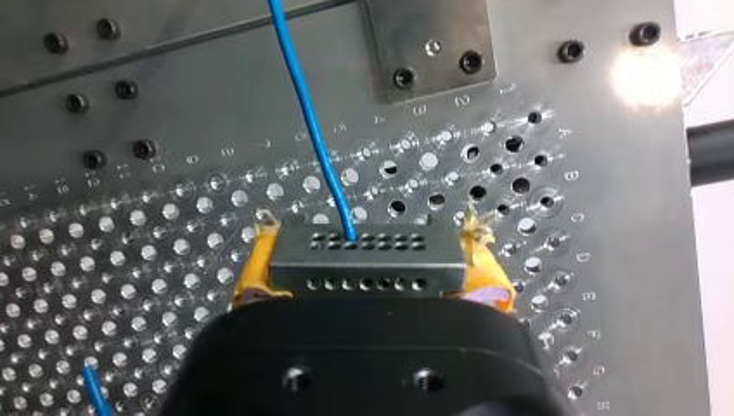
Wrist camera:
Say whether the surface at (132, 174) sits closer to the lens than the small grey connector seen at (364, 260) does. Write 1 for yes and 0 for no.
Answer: 0
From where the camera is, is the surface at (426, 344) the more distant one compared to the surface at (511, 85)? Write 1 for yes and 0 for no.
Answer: 0
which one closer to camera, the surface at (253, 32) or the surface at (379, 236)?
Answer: the surface at (379, 236)
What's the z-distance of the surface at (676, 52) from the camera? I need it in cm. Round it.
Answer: 22 cm
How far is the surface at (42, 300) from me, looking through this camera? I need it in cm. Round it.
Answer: 31 cm
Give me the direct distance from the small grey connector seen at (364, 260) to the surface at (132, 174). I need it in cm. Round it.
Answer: 21 cm
